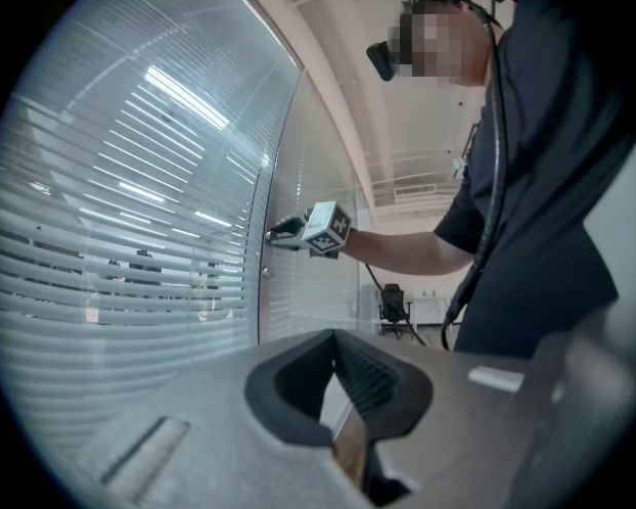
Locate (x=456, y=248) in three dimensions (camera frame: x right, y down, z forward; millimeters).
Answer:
(288, -12, 255)

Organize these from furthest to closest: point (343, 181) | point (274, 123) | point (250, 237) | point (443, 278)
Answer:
point (443, 278) > point (343, 181) > point (274, 123) > point (250, 237)

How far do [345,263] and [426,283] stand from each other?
2.789m

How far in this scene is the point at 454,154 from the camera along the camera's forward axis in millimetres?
1928

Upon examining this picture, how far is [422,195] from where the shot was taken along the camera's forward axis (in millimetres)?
2612

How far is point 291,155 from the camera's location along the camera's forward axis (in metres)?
0.528

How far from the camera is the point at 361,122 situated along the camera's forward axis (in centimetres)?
185.3

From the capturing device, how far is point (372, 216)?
8.720ft

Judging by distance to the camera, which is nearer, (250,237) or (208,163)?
(208,163)

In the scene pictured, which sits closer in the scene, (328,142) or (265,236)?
(265,236)

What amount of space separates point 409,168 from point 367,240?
3291mm

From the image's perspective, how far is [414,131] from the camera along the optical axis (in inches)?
70.69

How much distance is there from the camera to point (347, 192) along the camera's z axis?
1199 millimetres

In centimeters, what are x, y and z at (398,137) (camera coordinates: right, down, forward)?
(129.6, -192.7, 198.1)

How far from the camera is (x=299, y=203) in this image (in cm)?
56.4

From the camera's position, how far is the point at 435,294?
103.21 inches

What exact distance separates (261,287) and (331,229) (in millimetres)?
238

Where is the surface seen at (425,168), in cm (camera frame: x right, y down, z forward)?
(214.3, -174.0, 245.1)

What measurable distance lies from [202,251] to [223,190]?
0.143m

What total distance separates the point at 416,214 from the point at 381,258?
3768 mm

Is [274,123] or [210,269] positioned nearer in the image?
[210,269]

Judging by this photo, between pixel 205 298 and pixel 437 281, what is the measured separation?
365.3cm

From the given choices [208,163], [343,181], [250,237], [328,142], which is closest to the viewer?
[208,163]
